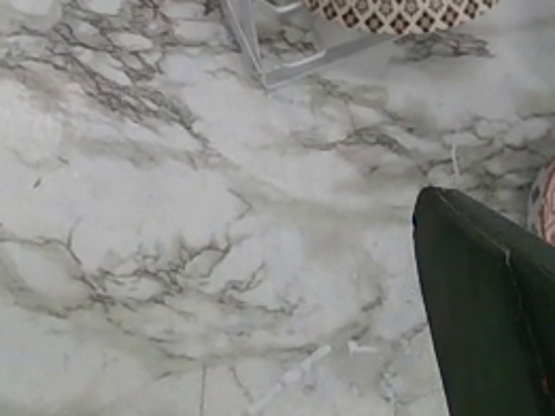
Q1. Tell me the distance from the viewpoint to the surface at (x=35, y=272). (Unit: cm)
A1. 47.8 cm

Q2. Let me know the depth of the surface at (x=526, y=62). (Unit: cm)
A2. 56.4 cm

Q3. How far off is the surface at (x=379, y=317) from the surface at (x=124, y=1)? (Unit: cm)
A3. 25.2 cm

